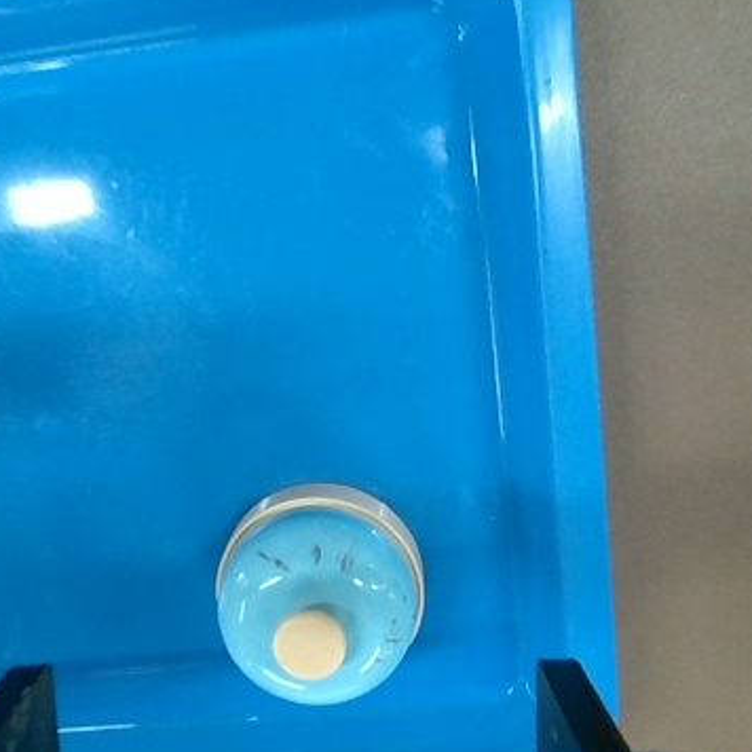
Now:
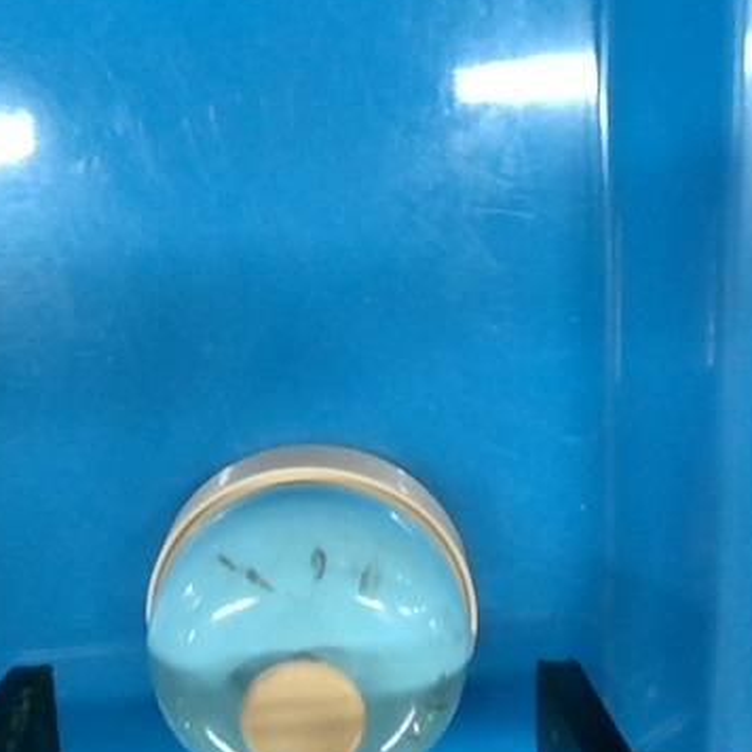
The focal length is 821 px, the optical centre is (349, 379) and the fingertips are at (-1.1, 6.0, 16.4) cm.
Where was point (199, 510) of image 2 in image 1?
[248, 525]
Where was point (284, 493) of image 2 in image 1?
[297, 514]
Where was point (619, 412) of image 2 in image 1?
[502, 414]
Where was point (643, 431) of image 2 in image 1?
[516, 426]
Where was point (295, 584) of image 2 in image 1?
[303, 567]
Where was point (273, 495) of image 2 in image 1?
[290, 515]
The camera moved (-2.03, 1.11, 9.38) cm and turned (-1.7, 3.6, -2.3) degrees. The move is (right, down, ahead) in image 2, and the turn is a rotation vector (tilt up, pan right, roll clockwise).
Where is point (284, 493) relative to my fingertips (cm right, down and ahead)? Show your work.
In image 1: (297, 514)
Lens distortion: small
With the camera's turn undone = (297, 514) rotated by (1.7, -3.6, 2.3) degrees = (240, 487)
Parallax in x = 240 − 284 = -44 px
Pixels from centre = 240 − 349 = -109 px
Depth = (focal length × move right − pixels from centre × move ahead) ÷ parallax = (821 × (-2.03) − (-109) × 9.38) ÷ (-44) = (-1666.63 − (-1022.42)) ÷ (-44) = -644.21 ÷ (-44) = 14.6 cm
Right of the camera = (x − centre x) × depth ÷ focal length = (284 − 349) × 14.6 ÷ 821 = -1.2 cm
Down from the camera = (y − centre y) × depth ÷ focal length = (493 − 379) × 14.6 ÷ 821 = 2.0 cm
Offset = (right, down, depth) − fingertips = (-1.2, 2.0, 14.6) − (-1.1, 6.0, 16.4) = (-0.1, -4.0, -1.8) cm
Between the fingers? no
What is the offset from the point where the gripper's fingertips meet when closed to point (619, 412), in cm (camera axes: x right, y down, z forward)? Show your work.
In image 1: (502, 414)
Lens distortion: small
With the camera's turn undone = (502, 414) rotated by (1.7, -3.6, 2.3) degrees = (448, 394)
Parallax in x = 448 − 619 = -171 px
Pixels from centre = 448 − 349 = 99 px
Depth = (focal length × move right − pixels from centre × move ahead) ÷ parallax = (821 × (-2.03) − 99 × 9.38) ÷ (-171) = (-1666.63 − 928.62) ÷ (-171) = -2595.25 ÷ (-171) = 15.2 cm
Right of the camera = (x − centre x) × depth ÷ focal length = (619 − 349) × 15.2 ÷ 821 = 5.0 cm
Down from the camera = (y − centre y) × depth ÷ focal length = (412 − 379) × 15.2 ÷ 821 = 0.6 cm
Offset = (right, down, depth) − fingertips = (5.0, 0.6, 15.2) − (-1.1, 6.0, 16.4) = (6.1, -5.4, -1.2) cm
Between the fingers? no
